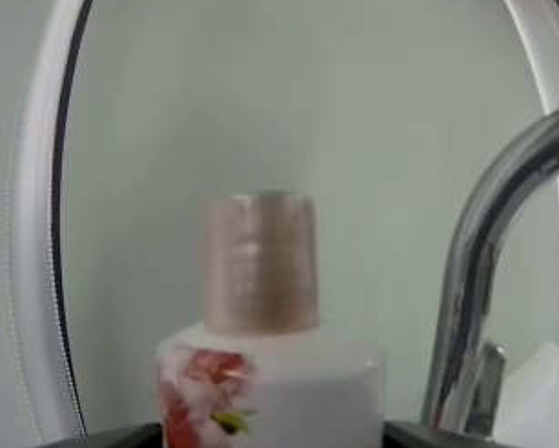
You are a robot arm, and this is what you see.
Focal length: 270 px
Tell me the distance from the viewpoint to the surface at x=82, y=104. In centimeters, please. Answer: 25.6cm.
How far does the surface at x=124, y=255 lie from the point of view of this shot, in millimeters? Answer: 249mm.
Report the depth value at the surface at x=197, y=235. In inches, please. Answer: 11.1in.
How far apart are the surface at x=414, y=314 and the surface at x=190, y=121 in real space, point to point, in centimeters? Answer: 41.2cm.
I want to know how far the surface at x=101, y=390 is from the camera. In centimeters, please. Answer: 21.1cm.
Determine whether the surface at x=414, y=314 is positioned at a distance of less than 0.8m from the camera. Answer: Yes.
